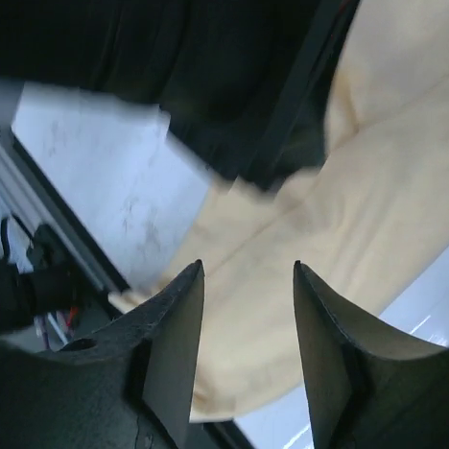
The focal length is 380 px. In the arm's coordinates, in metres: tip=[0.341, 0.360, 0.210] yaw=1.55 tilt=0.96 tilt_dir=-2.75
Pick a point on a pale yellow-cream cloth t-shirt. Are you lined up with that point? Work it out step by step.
Pale yellow-cream cloth t-shirt: pixel (444, 104)
Spot straight below the gripper: (359, 241)
Gap right in the picture ≈ 0.064 m
Gap up in the picture ≈ 0.104 m
Picture right, in the arm's axes = (cos(yaw), sin(yaw)) = (cos(1.55), sin(1.55)) = (0.021, 1.000)
Picture up, in the arm's axes = (-sin(yaw), cos(yaw)) = (-1.000, 0.021)
Move = gap right × picture right + gap up × picture up = 0.064 × (0.021, 1.000) + 0.104 × (-1.000, 0.021) = (-0.103, 0.066) m
Goal = tip + move = (0.341, 0.360) + (-0.103, 0.066) = (0.238, 0.426) m
Length of the move = √((-0.103)² + 0.066²) = 0.122 m
Lined up (within 0.02 m)? 0.122 ≥ 0.02, so no
